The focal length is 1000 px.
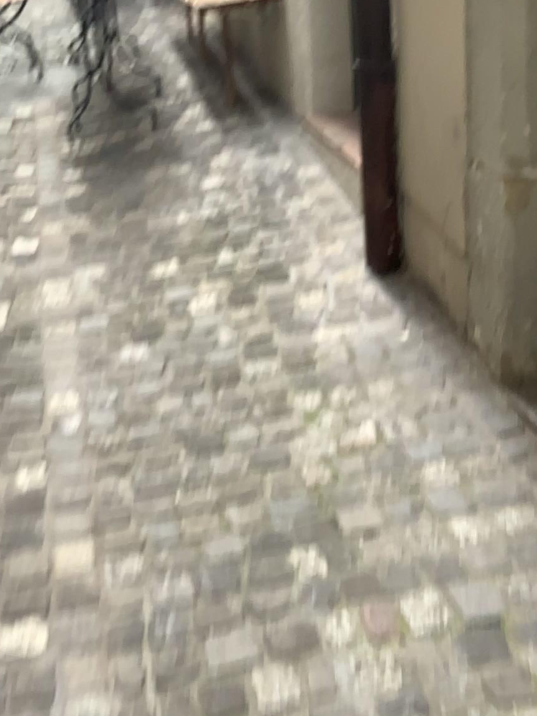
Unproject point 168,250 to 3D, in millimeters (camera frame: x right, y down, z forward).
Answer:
(-344, -368, 3432)

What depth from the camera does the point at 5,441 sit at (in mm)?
2480

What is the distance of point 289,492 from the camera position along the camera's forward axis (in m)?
2.22

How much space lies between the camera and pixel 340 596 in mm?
1931

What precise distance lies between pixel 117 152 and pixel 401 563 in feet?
9.50

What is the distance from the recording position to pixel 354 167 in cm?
367

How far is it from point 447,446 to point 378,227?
0.97 metres

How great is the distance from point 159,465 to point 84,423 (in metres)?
0.30

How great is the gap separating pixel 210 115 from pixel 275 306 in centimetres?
201

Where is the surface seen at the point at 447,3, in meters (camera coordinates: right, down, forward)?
(0.43, -0.85, 2.46)

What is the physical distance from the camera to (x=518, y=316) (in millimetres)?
2478

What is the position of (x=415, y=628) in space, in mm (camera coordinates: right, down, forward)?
(270, 497, 1841)

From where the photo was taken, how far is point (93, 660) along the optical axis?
1827 mm

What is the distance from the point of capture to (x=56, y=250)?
11.6 ft

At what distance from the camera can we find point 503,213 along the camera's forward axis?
2.38 m

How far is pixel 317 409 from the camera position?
8.19 feet
